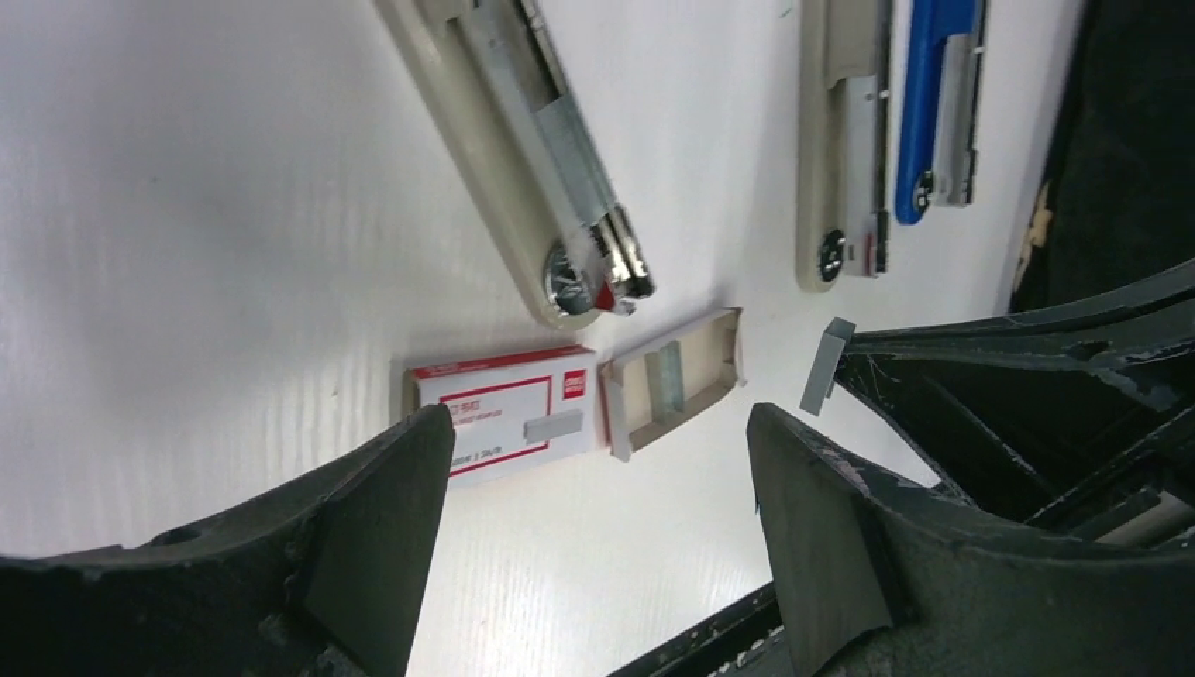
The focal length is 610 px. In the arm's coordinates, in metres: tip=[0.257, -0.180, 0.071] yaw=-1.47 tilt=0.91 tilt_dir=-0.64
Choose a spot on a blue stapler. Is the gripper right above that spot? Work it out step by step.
Blue stapler: pixel (935, 162)
Spot straight below the gripper: (490, 368)
Gap right in the image ≈ 0.301 m
Gap up in the image ≈ 0.063 m
Image right, in the arm's axes = (cos(yaw), sin(yaw)) = (cos(-1.47), sin(-1.47)) = (0.101, -0.995)
Image up, in the arm's axes = (-sin(yaw), cos(yaw)) = (0.995, 0.101)
Move = gap right × image right + gap up × image up = 0.301 × (0.101, -0.995) + 0.063 × (0.995, 0.101) = (0.093, -0.293) m
Goal = tip + move = (0.257, -0.180) + (0.093, -0.293) = (0.350, -0.473) m
Distance to move = √(0.093² + (-0.293)²) = 0.307 m
Lined up (within 0.02 m)? 0.307 ≥ 0.02, so no
